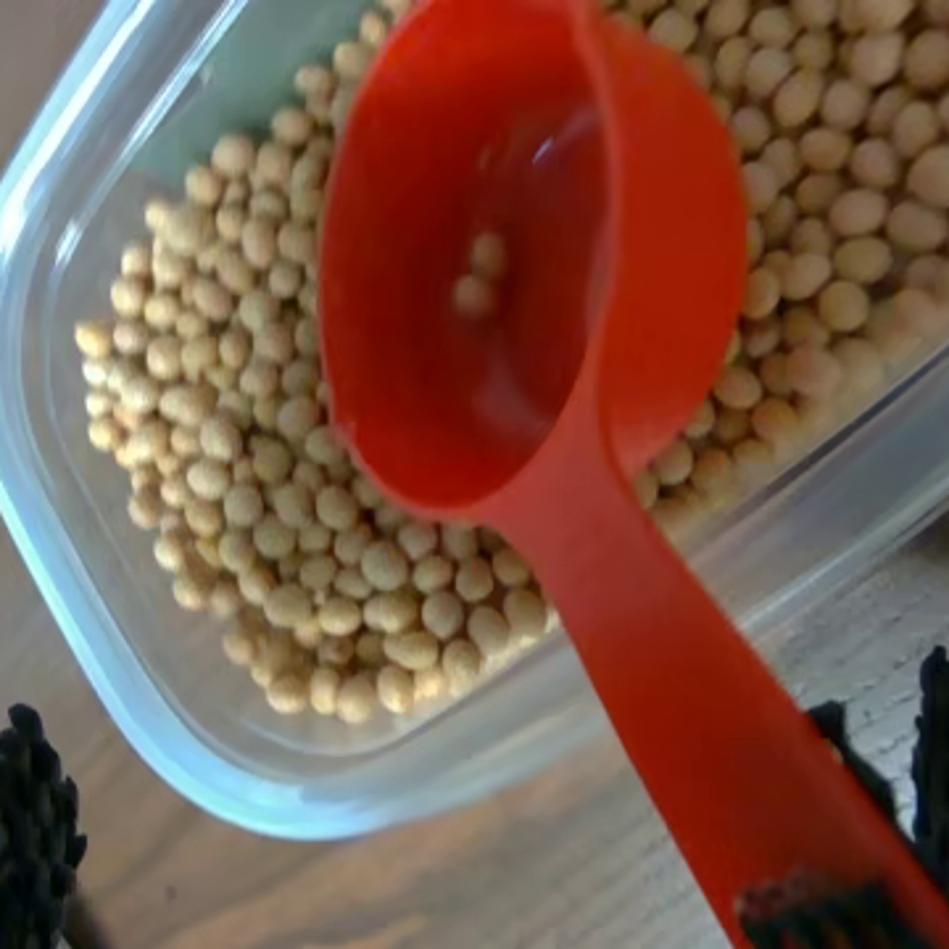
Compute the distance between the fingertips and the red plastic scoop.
It measures 8.9 cm.
